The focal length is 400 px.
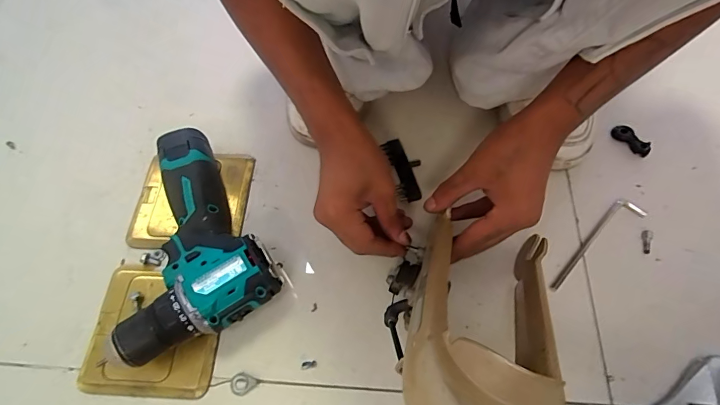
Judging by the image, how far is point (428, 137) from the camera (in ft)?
1.55

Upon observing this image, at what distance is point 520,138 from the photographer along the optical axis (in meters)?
0.32

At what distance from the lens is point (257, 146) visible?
47.2 centimetres

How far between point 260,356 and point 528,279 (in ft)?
0.83

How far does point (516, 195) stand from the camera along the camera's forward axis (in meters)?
0.32

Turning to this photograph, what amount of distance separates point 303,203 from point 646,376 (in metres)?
0.36

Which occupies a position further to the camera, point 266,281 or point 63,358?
point 63,358

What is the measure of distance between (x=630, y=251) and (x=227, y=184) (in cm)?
42.6

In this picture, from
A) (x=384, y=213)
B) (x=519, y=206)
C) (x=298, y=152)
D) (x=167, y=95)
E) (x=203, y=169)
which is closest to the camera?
(x=519, y=206)

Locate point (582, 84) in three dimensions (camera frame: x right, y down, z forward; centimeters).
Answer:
(17.3, -9.2, 30.8)

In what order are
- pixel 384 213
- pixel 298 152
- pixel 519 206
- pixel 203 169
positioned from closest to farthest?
1. pixel 519 206
2. pixel 384 213
3. pixel 203 169
4. pixel 298 152

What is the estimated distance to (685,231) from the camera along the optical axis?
0.40 metres

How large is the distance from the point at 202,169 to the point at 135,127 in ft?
0.54

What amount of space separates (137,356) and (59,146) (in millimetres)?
389

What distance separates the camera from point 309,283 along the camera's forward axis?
39.6 centimetres

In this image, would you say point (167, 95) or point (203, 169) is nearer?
point (203, 169)

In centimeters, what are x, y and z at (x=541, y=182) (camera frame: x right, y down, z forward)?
(14.5, -1.6, 31.9)

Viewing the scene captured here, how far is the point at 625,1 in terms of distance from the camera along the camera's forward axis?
0.23 m

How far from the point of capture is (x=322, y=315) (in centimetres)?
38.3

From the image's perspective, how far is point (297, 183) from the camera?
44.6cm

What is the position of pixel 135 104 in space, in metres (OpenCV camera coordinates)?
(-0.293, -0.128, 0.518)

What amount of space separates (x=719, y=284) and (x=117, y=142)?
0.68 metres

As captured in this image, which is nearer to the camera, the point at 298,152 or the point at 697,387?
the point at 697,387
